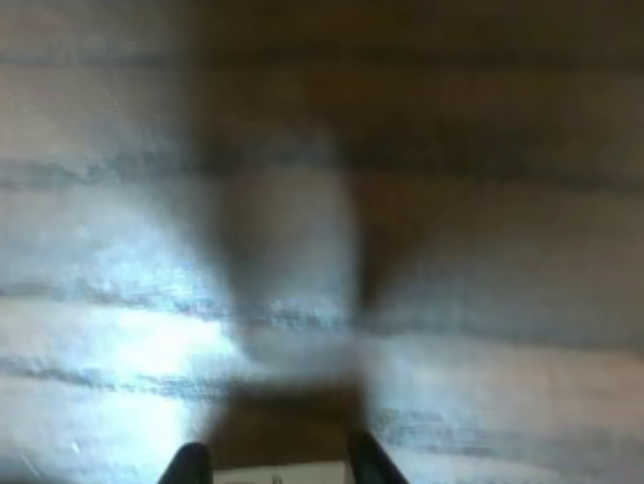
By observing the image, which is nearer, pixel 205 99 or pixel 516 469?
pixel 205 99

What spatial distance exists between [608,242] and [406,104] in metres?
0.034

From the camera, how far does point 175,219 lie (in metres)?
0.105

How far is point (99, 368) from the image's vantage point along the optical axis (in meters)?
0.114

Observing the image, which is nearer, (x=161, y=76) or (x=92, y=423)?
(x=161, y=76)

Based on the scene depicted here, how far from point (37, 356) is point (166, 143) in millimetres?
41

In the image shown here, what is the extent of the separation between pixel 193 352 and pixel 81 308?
0.72 inches

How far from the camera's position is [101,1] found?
0.094 metres

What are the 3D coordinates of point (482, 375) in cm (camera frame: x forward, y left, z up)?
(11.4, -2.4, -2.0)

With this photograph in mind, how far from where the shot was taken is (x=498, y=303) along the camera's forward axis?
0.360 ft

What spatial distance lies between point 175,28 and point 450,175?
1.64 inches

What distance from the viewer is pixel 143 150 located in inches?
3.98

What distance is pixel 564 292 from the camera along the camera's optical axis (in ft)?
0.358

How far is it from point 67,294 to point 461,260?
58 mm

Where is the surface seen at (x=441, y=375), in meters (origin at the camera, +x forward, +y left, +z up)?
(0.114, -0.018, -0.020)

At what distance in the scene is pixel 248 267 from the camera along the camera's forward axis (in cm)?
10.8

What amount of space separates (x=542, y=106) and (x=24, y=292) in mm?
78

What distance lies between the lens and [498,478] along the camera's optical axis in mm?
121

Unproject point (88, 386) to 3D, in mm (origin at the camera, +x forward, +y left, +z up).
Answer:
(115, 37, -23)

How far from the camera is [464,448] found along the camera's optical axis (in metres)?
0.119

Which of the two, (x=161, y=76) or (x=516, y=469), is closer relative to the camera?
(x=161, y=76)
